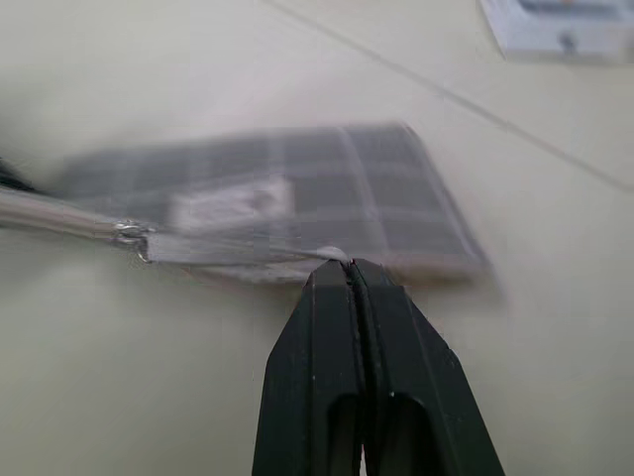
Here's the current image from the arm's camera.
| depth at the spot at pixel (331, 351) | 6.2 cm |
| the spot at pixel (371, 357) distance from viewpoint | 6.3 cm |
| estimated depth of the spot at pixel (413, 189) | 16.8 cm |
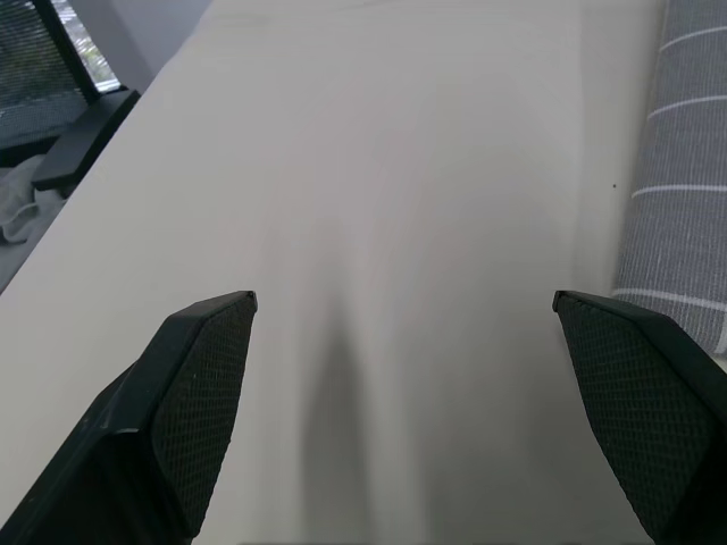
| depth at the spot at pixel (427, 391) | 12.5 cm |
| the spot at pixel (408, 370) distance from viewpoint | 13.0 cm |
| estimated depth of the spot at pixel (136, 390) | 6.1 cm |
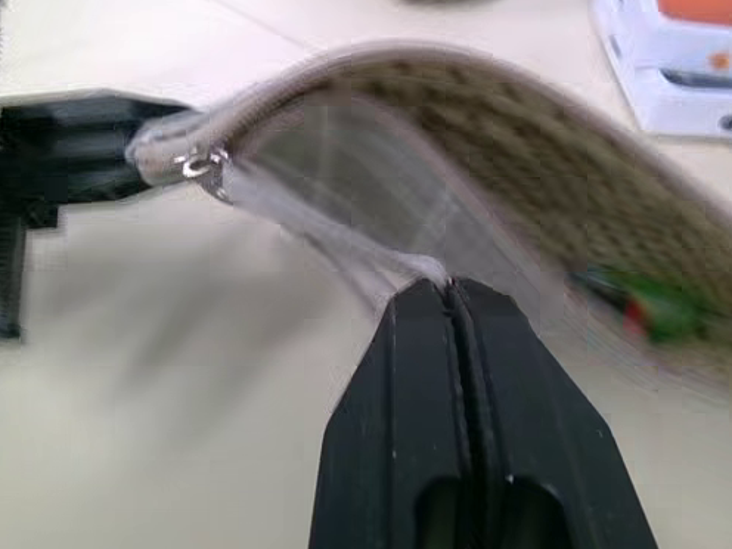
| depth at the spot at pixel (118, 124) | 19.6 cm |
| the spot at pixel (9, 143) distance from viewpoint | 19.2 cm |
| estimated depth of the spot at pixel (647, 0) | 33.7 cm |
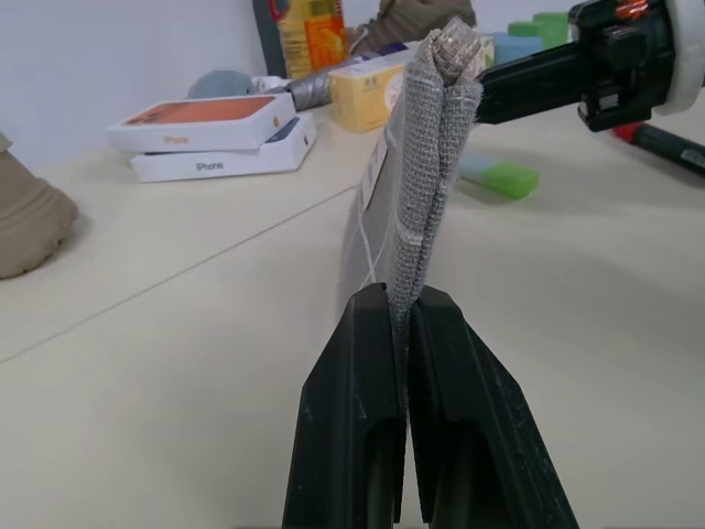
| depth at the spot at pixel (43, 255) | 33.8 cm |
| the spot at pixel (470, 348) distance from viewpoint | 6.9 cm |
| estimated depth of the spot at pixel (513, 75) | 23.7 cm |
